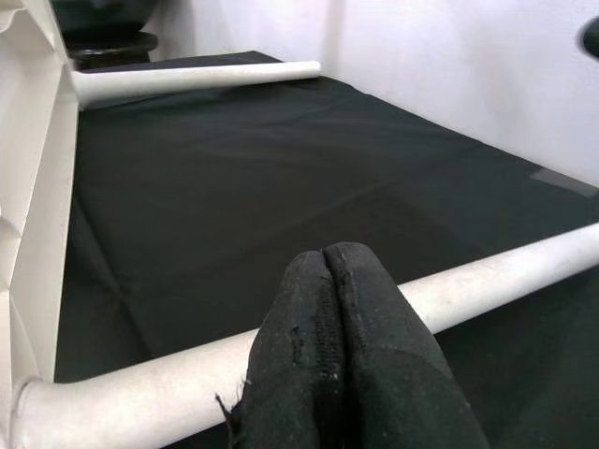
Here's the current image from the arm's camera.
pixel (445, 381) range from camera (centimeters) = 6.0
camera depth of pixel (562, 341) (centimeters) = 24.2
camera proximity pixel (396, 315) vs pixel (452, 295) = pixel (396, 315)
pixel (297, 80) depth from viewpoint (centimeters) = 73.0
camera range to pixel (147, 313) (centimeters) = 23.2
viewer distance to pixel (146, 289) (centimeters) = 24.8
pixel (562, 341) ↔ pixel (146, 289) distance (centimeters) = 26.8
